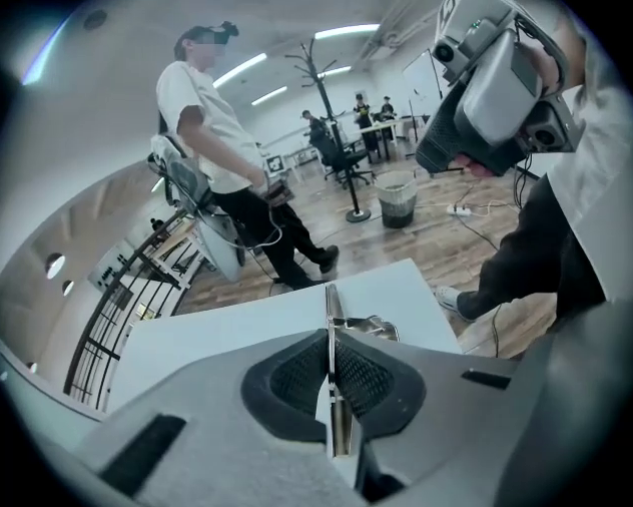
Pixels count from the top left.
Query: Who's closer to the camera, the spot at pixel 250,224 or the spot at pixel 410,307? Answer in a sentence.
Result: The spot at pixel 410,307 is nearer the lens.
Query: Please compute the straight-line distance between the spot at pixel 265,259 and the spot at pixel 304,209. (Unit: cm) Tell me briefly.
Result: About 100 cm.
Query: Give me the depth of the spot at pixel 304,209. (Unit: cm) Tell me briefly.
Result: Approximately 222 cm.
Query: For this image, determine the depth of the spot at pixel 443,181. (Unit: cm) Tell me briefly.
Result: Maybe 152 cm.
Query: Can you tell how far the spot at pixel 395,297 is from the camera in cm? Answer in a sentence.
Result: The depth is 15 cm.
